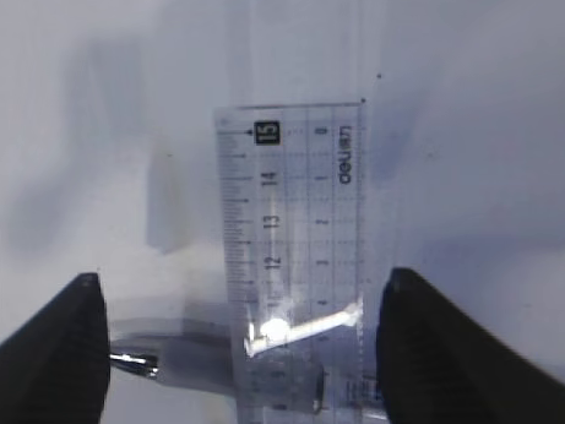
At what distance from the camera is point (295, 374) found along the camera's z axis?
5.83 inches

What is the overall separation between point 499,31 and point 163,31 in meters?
0.075

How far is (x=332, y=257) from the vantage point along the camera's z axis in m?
0.132

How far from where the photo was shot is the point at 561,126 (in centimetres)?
14.2

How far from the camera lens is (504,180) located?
146mm

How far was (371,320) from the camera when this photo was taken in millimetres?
157

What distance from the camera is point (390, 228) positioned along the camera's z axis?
14.9 cm

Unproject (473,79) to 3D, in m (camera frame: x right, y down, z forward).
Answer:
(0.043, -0.030, 0.138)

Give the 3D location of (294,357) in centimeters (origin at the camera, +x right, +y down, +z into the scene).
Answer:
(0.3, 3.4, 14.6)

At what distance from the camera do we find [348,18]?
13.3cm

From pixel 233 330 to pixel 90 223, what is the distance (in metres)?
0.044

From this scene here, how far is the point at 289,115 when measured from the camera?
11.8 centimetres

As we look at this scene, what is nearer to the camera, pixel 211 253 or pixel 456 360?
pixel 456 360

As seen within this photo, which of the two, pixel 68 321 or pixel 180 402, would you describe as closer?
pixel 68 321

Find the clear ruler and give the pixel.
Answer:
(295, 260)

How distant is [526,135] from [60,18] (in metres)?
0.110

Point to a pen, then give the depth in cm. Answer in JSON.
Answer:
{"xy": [221, 362], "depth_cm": 15.1}

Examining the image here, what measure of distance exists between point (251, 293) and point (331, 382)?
3.3 centimetres
